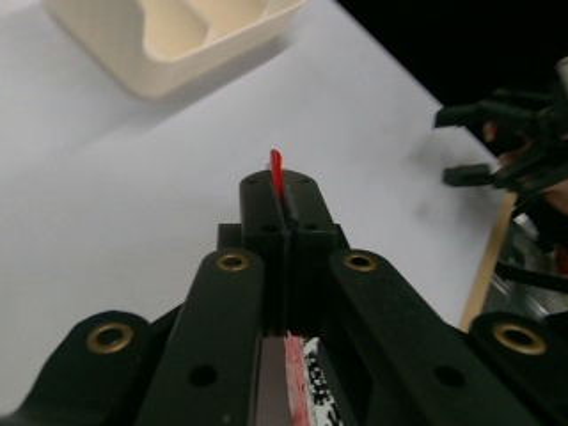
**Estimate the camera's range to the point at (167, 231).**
Approximately 264 mm.

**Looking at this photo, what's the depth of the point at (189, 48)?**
Approximately 353 mm.

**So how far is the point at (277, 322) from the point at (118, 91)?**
Approximately 273 mm.

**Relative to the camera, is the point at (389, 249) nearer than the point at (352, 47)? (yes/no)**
Yes.

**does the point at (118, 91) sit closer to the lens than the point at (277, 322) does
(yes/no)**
No.

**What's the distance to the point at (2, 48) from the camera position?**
Approximately 264 mm.

